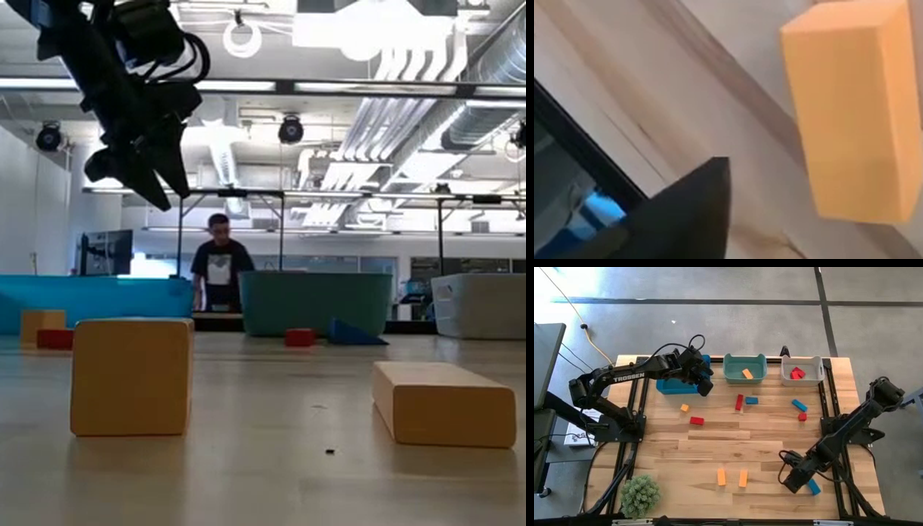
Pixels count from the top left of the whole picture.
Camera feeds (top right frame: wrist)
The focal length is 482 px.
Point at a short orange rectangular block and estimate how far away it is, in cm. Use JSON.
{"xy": [858, 107], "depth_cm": 12.9}
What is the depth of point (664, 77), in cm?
19.4
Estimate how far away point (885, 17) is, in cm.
12.6
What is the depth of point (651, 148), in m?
0.215
